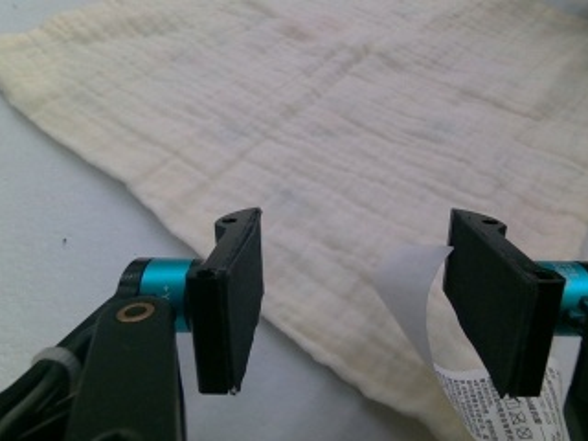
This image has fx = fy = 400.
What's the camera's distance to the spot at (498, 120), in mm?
203 millimeters
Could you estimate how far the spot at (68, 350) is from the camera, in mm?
68 millimeters
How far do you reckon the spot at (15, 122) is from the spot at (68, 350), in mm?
168 millimeters
